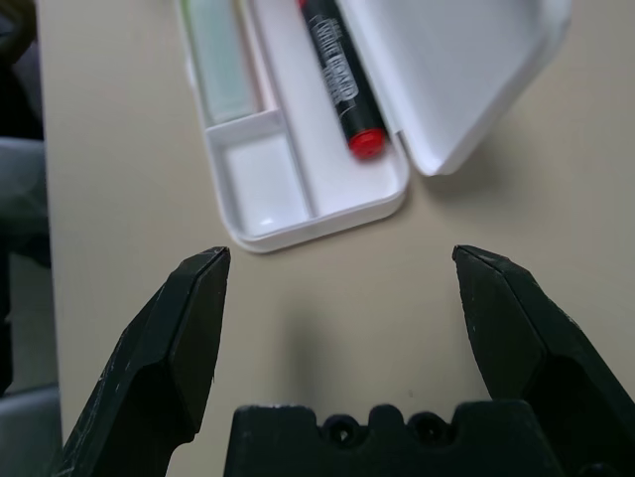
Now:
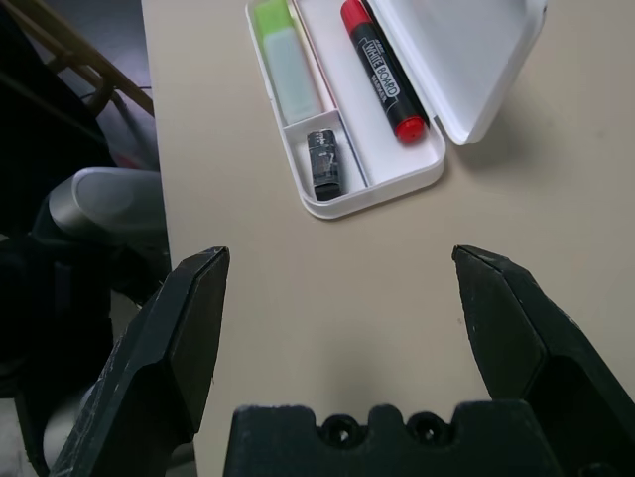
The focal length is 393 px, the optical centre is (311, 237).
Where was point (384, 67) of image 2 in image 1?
[341, 57]
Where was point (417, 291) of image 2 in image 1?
[364, 356]
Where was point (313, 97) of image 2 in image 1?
[248, 89]
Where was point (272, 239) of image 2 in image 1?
hidden
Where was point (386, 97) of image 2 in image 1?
[340, 99]
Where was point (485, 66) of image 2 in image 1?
[470, 82]
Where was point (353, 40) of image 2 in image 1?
[304, 16]
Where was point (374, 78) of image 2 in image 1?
[327, 70]
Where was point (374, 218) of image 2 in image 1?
[317, 255]
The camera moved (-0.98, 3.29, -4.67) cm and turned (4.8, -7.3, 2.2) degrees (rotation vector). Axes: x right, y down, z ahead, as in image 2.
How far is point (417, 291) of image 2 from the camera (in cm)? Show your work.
In image 1: (364, 356)
Lens distortion: small
Corrected for the turn = (364, 356) rotated by (-4.8, 7.3, -2.2) degrees = (424, 394)
Shift in y = 394 - 291 = 103 px
Pixels from centre = 394 - 237 = 157 px
Depth = (focal length × move down - pixels from centre × move ahead) / shift = (393 × 3.29 - 157 × (-4.67)) / 103 = (1292.97 - (-733.19)) / 103 = 2026.16 / 103 = 19.7 cm
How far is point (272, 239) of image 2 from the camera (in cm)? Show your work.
In image 1: hidden, so can't triangulate
Depth ≈ 22.7 cm
